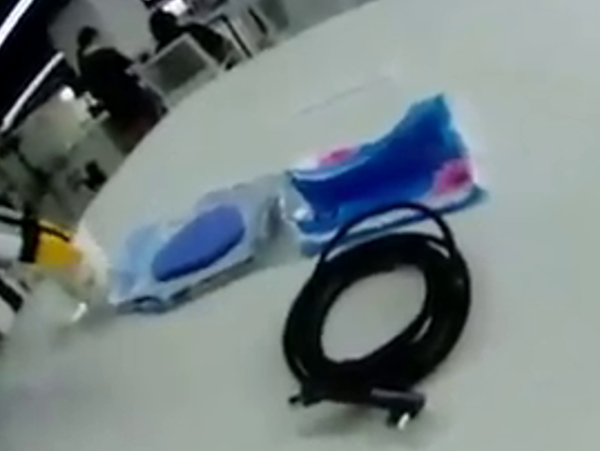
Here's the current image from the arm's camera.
<question>How far is the point at [540, 199] from where the picture was taken?</question>
<answer>about 9.2 in</answer>
<question>The point at [128, 146] and the point at [192, 382]: distance?</question>
<answer>about 159.2 in</answer>
<question>How much distance separates the camera from the point at [184, 150]?</question>
<answer>about 30.8 in</answer>
<question>Which is closer to where the photo was taken from, the point at [192, 382] or the point at [128, 146]?</question>
<answer>the point at [192, 382]</answer>
<question>The point at [16, 193] is further than the point at [389, 378] by how much?</question>
<answer>about 191.9 in</answer>
